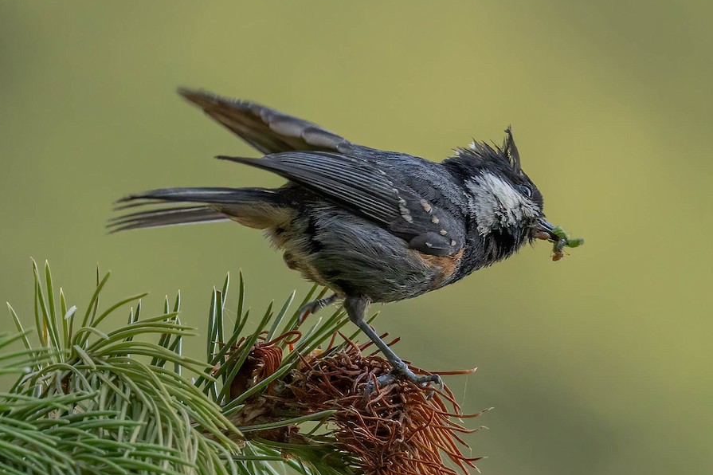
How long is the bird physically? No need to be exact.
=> 105 millimetres
